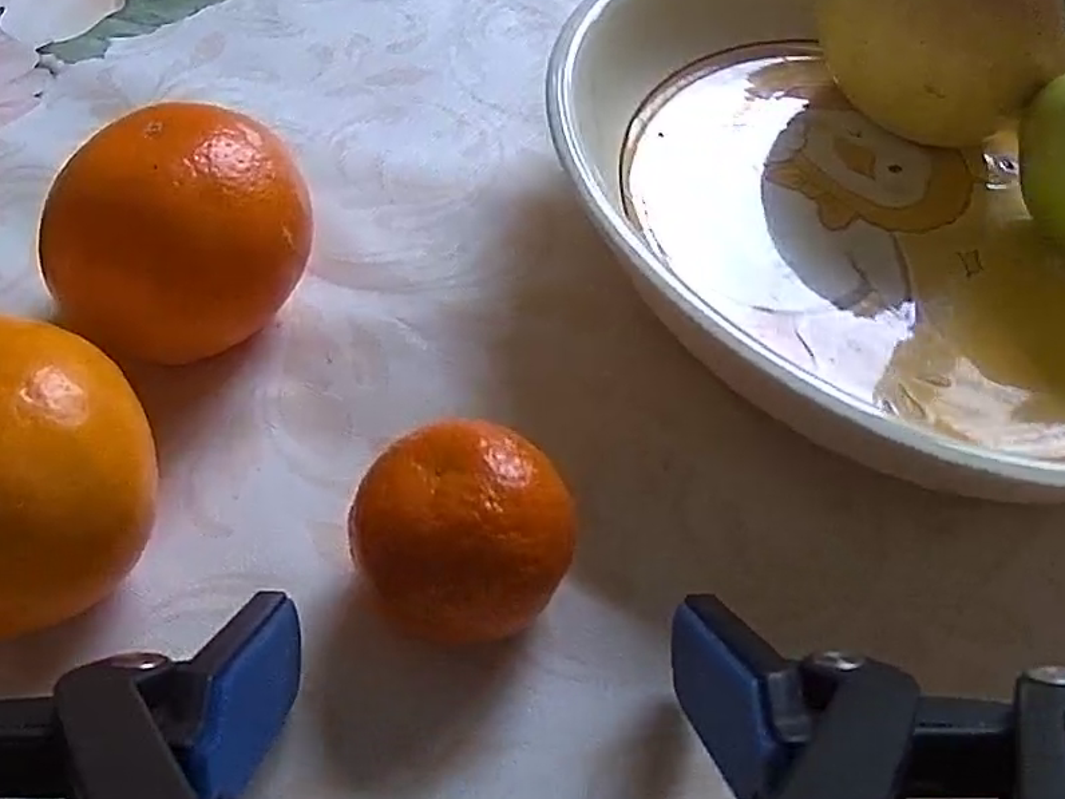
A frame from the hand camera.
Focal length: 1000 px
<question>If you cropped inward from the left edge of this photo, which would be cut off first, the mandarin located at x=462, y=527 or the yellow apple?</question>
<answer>the mandarin</answer>
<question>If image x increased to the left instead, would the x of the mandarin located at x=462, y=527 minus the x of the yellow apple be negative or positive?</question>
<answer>positive</answer>
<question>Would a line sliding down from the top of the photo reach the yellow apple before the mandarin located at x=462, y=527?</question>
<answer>yes</answer>
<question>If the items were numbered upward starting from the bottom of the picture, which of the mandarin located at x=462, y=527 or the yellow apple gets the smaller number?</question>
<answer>the mandarin</answer>
